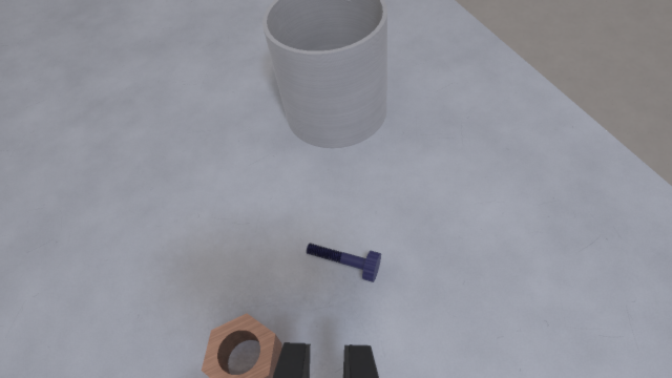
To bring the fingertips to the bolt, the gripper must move 0 inches right, 0 inches up and 5 inches forward.
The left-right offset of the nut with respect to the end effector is 2 inches left.
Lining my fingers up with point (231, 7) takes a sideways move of 4 inches left.
